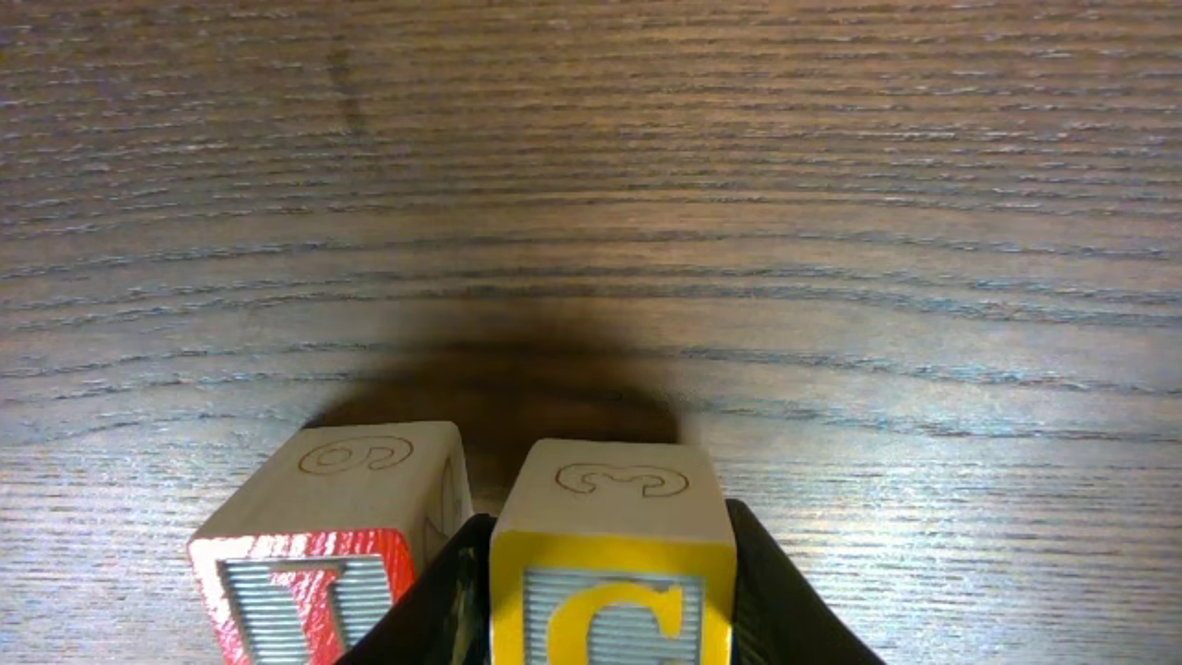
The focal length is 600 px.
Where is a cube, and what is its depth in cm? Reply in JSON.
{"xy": [614, 560], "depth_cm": 7.3}
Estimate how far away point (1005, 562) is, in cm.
11.1
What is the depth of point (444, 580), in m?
0.071
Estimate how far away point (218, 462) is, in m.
0.110
